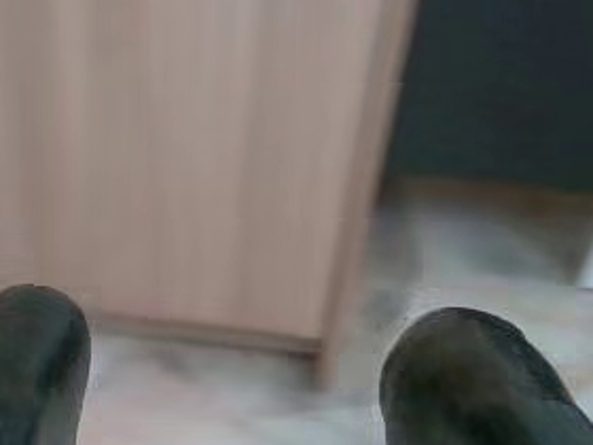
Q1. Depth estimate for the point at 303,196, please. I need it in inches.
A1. 35.7 in, roughly.

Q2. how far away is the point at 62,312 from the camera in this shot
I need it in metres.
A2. Somewhere near 0.096 m.

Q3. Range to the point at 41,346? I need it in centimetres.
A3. Estimated at 8.5 cm.

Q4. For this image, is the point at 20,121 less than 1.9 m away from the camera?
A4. Yes.

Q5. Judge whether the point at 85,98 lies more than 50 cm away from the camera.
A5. Yes.

